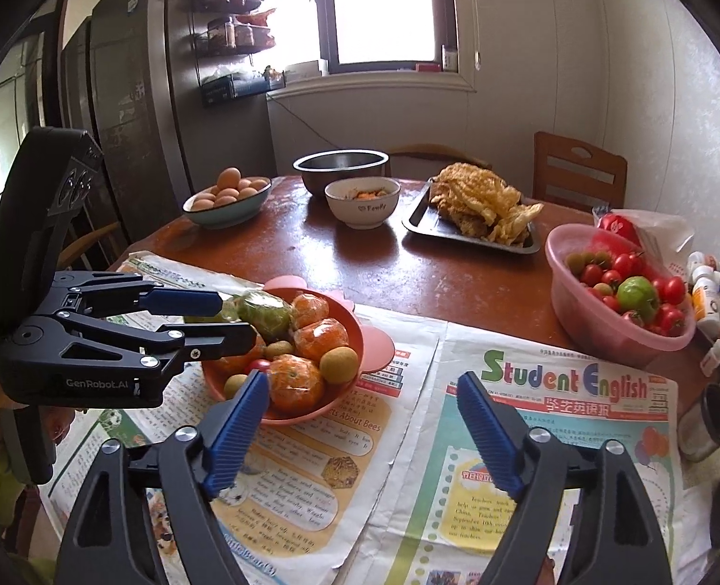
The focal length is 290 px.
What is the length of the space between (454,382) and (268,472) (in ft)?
0.518

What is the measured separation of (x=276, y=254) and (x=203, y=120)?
31.16 inches

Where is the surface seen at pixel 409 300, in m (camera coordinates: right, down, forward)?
(0.052, 0.008, 0.305)

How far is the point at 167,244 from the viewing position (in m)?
0.470

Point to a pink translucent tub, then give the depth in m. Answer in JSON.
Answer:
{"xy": [603, 329], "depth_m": 0.188}

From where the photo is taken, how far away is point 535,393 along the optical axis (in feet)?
0.648

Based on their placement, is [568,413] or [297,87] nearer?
[568,413]

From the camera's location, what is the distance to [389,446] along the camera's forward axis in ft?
0.593

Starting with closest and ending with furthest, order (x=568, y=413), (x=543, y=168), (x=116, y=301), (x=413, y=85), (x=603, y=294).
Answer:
(x=116, y=301), (x=568, y=413), (x=603, y=294), (x=543, y=168), (x=413, y=85)

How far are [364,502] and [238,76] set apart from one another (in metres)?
1.094

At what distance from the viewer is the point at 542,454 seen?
0.061 metres

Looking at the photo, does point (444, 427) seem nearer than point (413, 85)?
Yes

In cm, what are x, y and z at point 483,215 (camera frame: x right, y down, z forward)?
(17.0, -10.7, 36.6)

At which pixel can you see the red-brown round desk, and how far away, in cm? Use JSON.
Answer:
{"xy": [366, 268], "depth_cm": 35.6}

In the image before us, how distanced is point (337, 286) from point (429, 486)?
231 mm

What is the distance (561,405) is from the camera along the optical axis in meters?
0.184

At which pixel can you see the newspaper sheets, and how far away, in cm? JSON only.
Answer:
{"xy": [555, 415], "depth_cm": 18.0}

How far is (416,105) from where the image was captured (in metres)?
1.012

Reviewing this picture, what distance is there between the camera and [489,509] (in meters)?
0.135

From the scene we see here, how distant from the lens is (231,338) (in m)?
0.144
